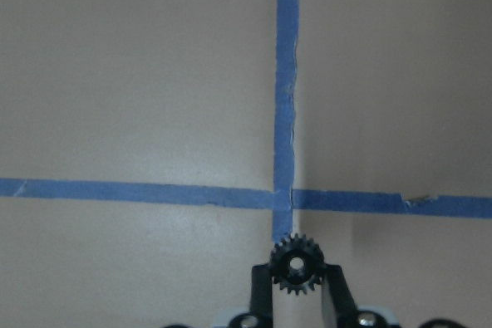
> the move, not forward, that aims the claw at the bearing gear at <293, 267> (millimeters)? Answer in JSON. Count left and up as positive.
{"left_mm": 1, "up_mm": 10}
